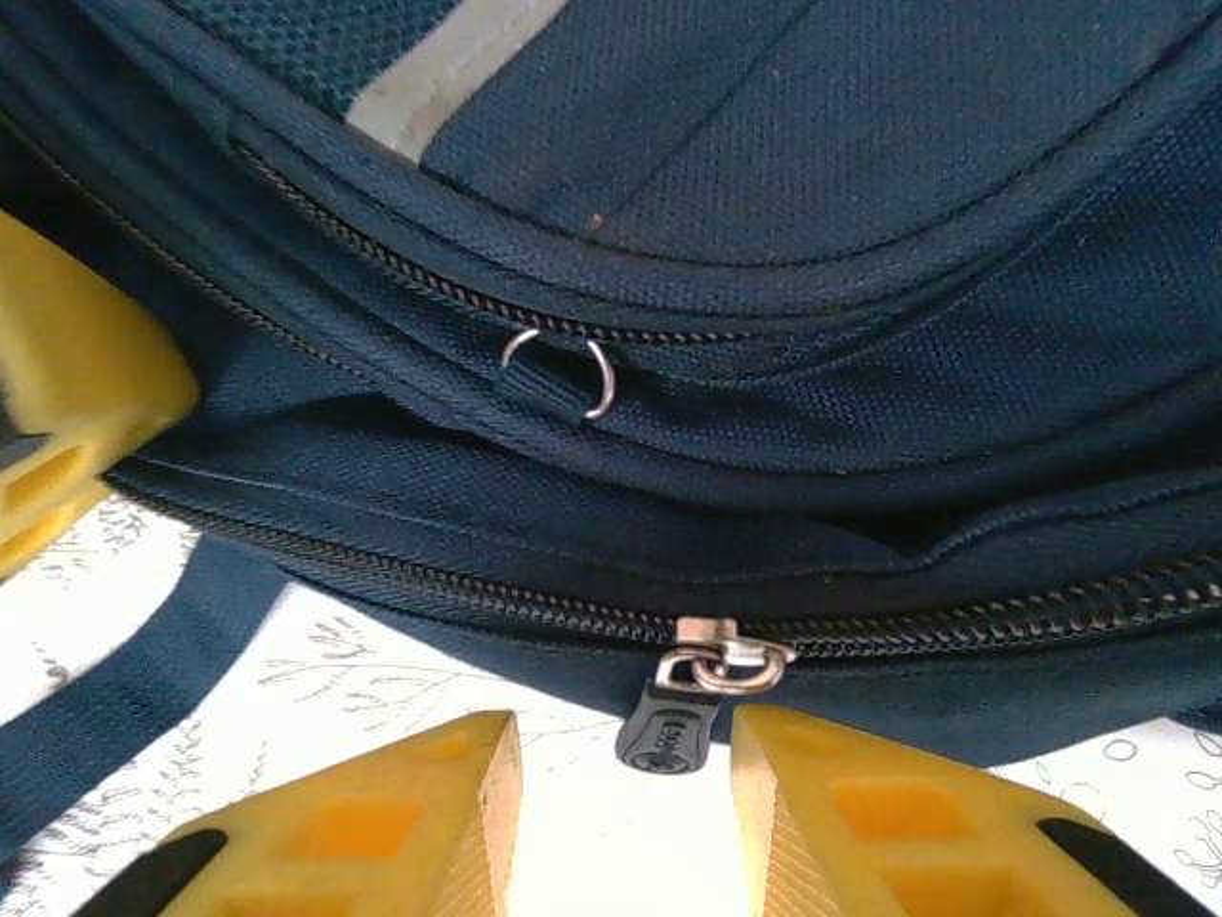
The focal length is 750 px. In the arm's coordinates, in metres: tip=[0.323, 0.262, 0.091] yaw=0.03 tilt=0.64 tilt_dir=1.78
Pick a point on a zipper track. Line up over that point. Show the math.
Zipper track: pixel (1152, 597)
Where the gripper would land: (646, 711)
Offset right in the picture ≈ 0.071 m
Offset up in the picture ≈ 0.016 m
Picture right, in the arm's axes = (cos(yaw), sin(yaw)) = (cos(0.03), sin(0.03)) = (1.000, 0.030)
Picture up, in the arm's axes = (-sin(yaw), cos(yaw)) = (-0.030, 1.000)
Move = offset right × picture right + offset up × picture up = 0.071 × (1.000, 0.030) + 0.016 × (-0.030, 1.000) = (0.071, 0.018) m
New position = tip + move = (0.323, 0.262) + (0.071, 0.018) = (0.394, 0.280) m
Distance to move = √(0.071² + 0.018²) = 0.073 m
Lined up to begin with (within 0.02 m)? 0.073 ≥ 0.02, so no
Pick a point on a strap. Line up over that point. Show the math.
Strap: pixel (100, 721)
Where the gripper would land: (646, 711)
Offset right in the picture ≈ -0.136 m
Offset up in the picture ≈ -0.009 m
Picture right, in the arm's axes = (cos(yaw), sin(yaw)) = (cos(0.03), sin(0.03)) = (1.000, 0.030)
Picture up, in the arm's axes = (-sin(yaw), cos(yaw)) = (-0.030, 1.000)
Move = offset right × picture right + offset up × picture up = -0.136 × (1.000, 0.030) + (-0.009) × (-0.030, 1.000) = (-0.136, -0.013) m
New position = tip + move = (0.323, 0.262) + (-0.136, -0.013) = (0.187, 0.249) m
Distance to move = √((-0.136)² + (-0.013)²) = 0.137 m
Lined up to begin with (within 0.02 m)? 0.137 ≥ 0.02, so no
